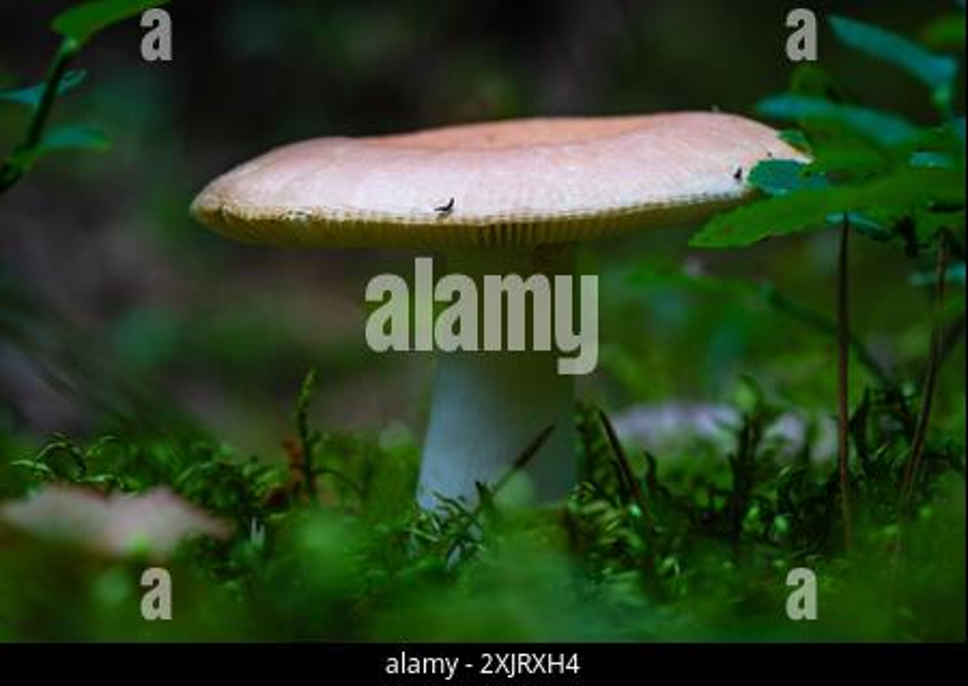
1. Between the white stalk located at [500, 401] and the pale mushroom cap located at [493, 181], which is at greater depth?
Farther: the white stalk
2. Find out if the green leaf located at [842, 117] is farther than 400 mm from the camera
Answer yes or no.
no
3. Calculate the distance from the pale mushroom cap located at [493, 181] to the white stalk located at [500, 401]. A rough figure will do.
Straight line: 66 mm.
4. Find the distance between the twig located at [842, 379] and the camera. A rough figure will do.
The camera is 275 mm from the twig located at [842, 379].
